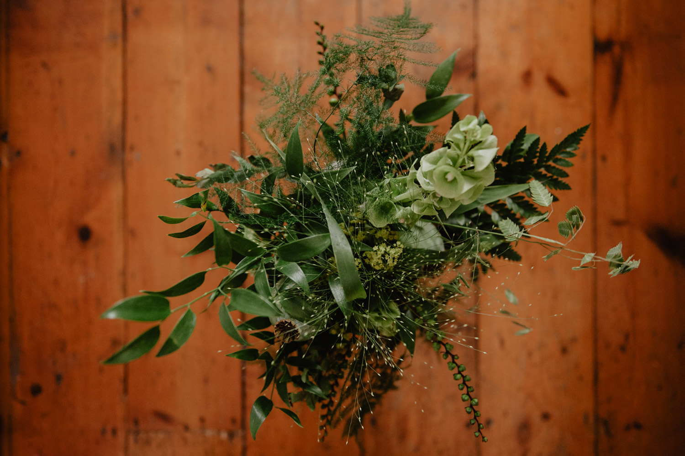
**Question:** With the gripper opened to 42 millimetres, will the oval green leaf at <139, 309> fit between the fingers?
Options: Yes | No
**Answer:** Yes

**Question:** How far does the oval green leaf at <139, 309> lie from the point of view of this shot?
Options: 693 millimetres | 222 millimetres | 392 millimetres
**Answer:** 392 millimetres

